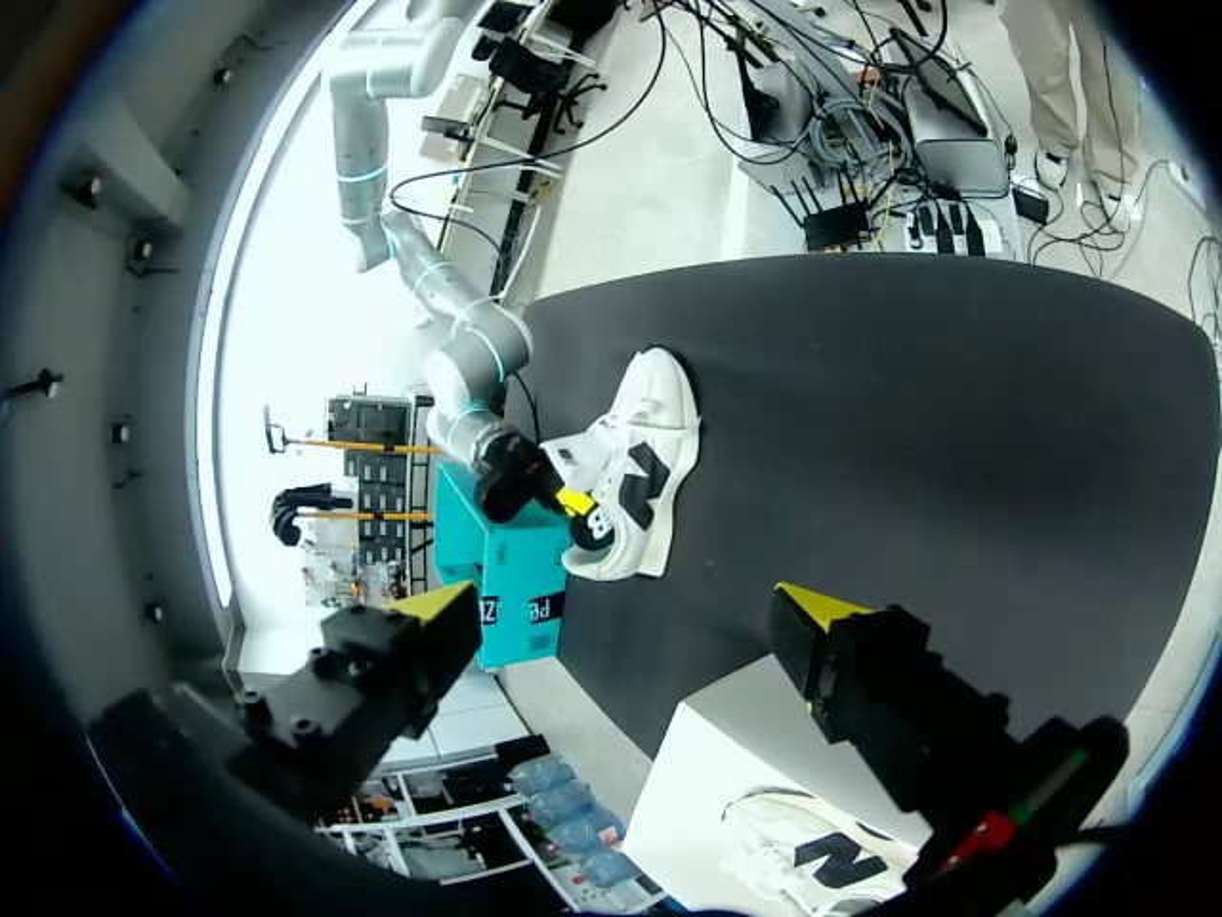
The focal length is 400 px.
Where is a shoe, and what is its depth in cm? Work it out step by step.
Pixel: (634, 457)
Opposite edges: (562, 479), (697, 455)
Apparent size = √((697 − 562)² + (479 − 455)²) = 137 px
Real size ≈ 15.5 cm
Depth = focal length × real size / apparent size = 400 × 15.5 / 137 = 45.3 cm
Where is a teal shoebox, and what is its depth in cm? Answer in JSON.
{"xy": [510, 562], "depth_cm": 60.7}
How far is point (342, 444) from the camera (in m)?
2.149
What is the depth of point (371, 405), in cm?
244.6
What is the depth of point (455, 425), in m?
0.586
